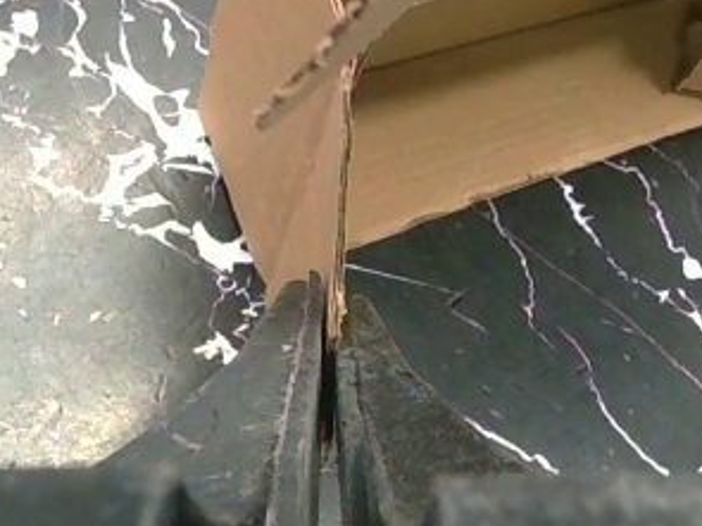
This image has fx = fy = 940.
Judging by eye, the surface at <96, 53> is 232 mm from the camera.
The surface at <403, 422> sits 93 mm from the camera.
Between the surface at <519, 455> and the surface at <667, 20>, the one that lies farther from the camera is the surface at <667, 20>.
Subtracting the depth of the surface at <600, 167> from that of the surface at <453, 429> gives -180 mm.
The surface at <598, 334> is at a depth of 247 mm.
